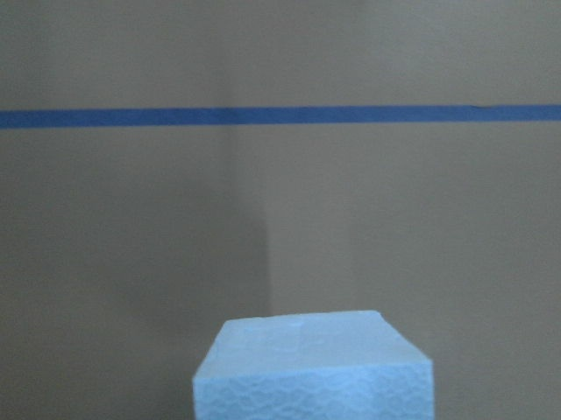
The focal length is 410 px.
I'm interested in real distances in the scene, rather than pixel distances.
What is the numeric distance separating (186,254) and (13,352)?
0.360 ft

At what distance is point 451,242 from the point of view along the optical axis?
0.247 metres

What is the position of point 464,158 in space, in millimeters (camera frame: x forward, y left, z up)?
(250, -113, 33)

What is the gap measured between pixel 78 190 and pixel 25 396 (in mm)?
119

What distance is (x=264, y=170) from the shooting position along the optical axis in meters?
0.240

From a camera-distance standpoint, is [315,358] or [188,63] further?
[188,63]

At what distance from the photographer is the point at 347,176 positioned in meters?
0.243

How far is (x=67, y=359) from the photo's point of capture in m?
0.229

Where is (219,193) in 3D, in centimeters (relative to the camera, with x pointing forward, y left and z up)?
(23.8, 3.6, 1.1)

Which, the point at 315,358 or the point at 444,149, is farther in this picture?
the point at 444,149

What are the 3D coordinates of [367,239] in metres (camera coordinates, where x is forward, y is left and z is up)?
(0.243, -0.052, -0.016)

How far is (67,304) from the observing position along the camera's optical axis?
0.229 meters

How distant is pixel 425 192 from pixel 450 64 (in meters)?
0.081

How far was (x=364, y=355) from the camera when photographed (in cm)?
11.5

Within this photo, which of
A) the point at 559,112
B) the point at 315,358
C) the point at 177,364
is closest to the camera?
the point at 315,358

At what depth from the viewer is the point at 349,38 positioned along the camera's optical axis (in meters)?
0.247

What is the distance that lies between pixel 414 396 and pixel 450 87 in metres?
0.203

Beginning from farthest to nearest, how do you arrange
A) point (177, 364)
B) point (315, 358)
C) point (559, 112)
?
point (559, 112) → point (177, 364) → point (315, 358)

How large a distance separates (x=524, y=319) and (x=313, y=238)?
0.458 feet

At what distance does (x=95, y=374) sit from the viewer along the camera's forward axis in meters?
0.229

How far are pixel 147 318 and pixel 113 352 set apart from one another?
2.6cm

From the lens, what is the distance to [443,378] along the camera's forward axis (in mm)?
244
